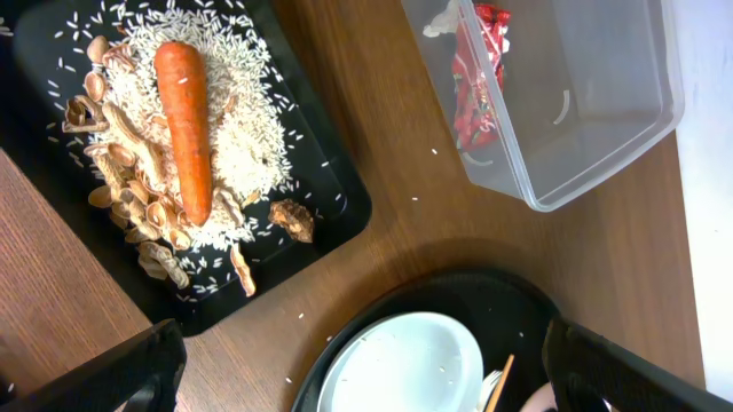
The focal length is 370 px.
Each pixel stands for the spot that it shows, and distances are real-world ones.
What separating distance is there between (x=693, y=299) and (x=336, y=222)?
585 millimetres

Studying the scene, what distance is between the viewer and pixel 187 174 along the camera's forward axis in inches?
10.66

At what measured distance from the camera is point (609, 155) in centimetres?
32.2

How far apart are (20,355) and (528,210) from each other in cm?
47.3

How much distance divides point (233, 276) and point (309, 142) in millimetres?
130

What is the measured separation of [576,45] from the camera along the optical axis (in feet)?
1.25

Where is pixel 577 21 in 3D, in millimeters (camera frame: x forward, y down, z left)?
(368, -186, -210)

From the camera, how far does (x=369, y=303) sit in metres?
0.36

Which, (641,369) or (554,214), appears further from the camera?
(554,214)

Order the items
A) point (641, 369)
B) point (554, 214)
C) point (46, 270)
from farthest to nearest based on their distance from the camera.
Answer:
point (554, 214), point (46, 270), point (641, 369)

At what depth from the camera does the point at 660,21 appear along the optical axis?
0.31 m

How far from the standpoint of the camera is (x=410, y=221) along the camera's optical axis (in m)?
0.37

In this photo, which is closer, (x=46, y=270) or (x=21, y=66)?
(x=21, y=66)

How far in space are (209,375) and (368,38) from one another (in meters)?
0.33

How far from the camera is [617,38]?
341 millimetres

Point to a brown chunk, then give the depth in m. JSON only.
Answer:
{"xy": [291, 218], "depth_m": 0.307}

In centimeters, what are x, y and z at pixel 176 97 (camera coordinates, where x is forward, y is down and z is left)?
(25.5, -7.5, 13.1)

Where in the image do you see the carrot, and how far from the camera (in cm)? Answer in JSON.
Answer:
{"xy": [187, 120], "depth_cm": 26.2}

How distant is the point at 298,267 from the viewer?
31.6 cm
